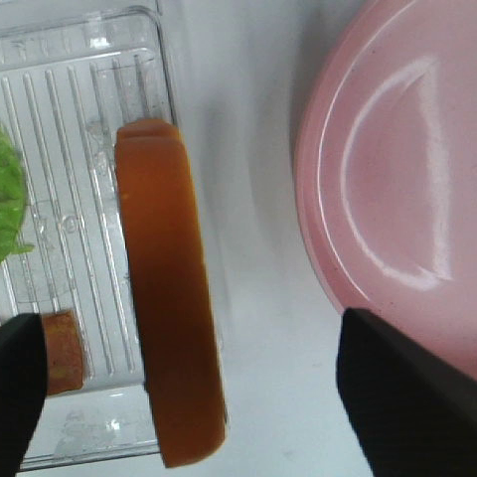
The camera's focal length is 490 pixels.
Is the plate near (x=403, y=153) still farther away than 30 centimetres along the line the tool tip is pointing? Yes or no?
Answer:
no
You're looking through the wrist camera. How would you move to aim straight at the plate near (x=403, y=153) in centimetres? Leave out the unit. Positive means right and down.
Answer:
(10.6, -1.6)
